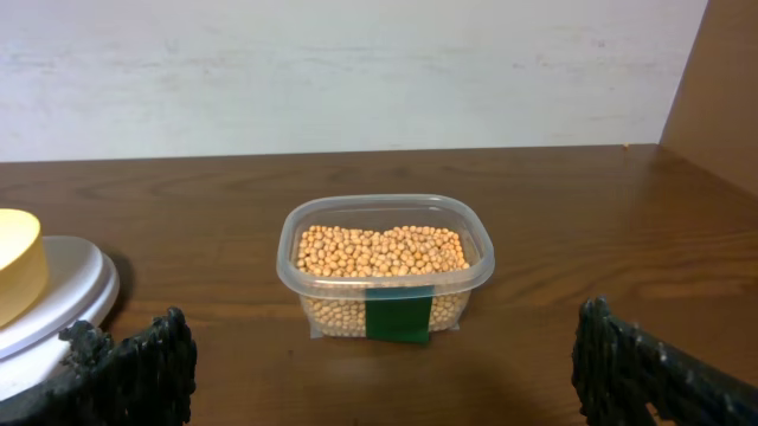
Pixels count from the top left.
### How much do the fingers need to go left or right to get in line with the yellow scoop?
Left: 238 millimeters

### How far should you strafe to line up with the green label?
Right: 14 millimeters

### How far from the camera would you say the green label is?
274 millimeters

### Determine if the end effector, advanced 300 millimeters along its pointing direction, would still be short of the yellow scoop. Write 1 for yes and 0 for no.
0

